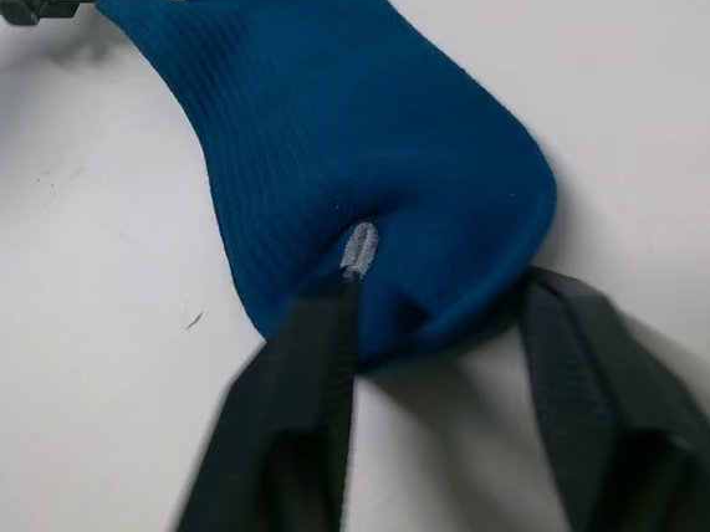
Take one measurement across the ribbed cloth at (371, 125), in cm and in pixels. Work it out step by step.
Real size: about 7.9 cm
Edges: (214, 201), (469, 78)
Size in pixels = sqrt((469 - 214)^2 + (201 - 78)^2) = 283 px
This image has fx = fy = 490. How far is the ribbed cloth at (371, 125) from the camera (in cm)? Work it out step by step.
Distance from the camera = focal length * real size / size in pixels = 490 * 7.9 / 283 = 13.7 cm
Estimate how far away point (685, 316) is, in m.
0.093
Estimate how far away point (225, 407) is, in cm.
6.5
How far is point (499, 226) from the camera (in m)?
0.101
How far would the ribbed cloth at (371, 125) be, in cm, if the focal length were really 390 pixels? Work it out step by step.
Distance from the camera = focal length * real size / size in pixels = 390 * 7.9 / 283 = 10.9 cm
